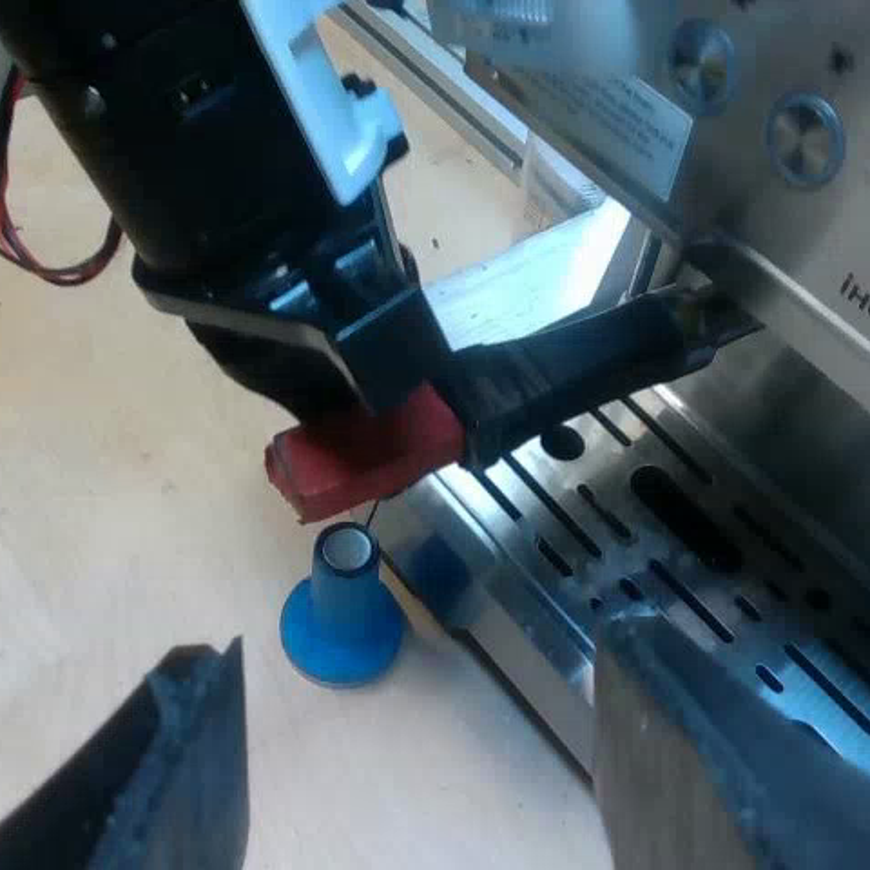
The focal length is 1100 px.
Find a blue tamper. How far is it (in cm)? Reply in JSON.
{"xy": [339, 624], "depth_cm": 43.2}
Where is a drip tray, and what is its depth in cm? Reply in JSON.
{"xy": [615, 512], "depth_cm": 44.3}
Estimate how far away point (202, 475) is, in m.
0.508
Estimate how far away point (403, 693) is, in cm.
45.2
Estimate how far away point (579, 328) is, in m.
0.307
